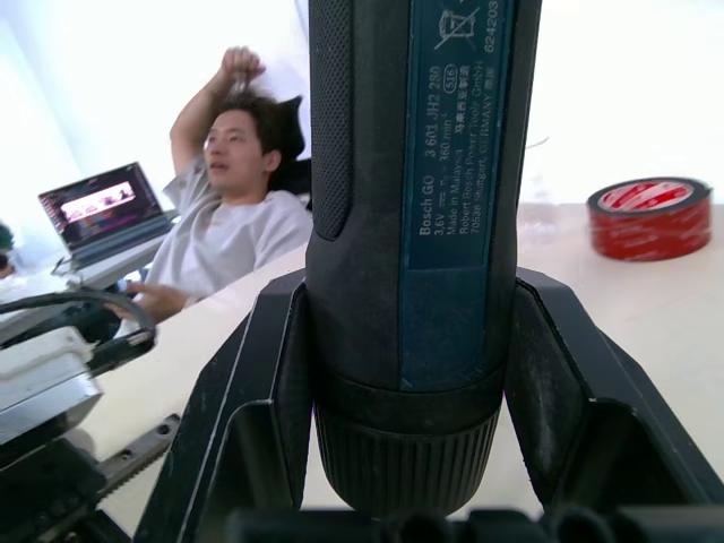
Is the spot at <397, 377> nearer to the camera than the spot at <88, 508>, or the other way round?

That's the spot at <397, 377>.

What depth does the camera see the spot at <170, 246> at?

1057 mm, roughly.

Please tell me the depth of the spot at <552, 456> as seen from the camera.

Somewhere near 65 mm.

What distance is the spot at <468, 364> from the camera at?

The depth is 74 mm.

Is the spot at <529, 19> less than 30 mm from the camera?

No

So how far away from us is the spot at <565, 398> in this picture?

Approximately 62 mm.

